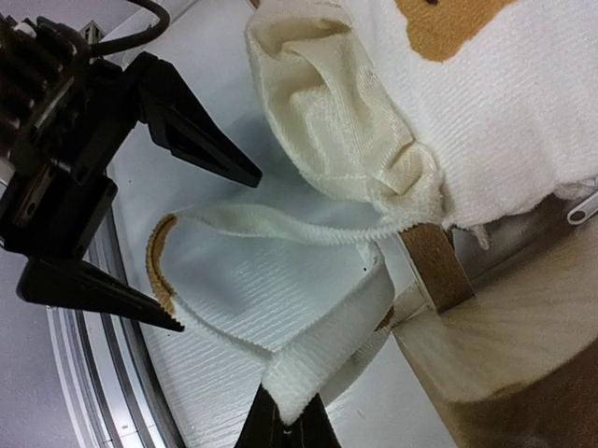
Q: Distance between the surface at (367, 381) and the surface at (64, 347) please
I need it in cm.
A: 22.9 centimeters
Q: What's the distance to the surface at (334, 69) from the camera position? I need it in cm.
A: 9.2 centimeters
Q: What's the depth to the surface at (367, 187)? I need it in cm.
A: 8.7 centimeters
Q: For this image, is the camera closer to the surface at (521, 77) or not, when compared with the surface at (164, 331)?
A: Yep
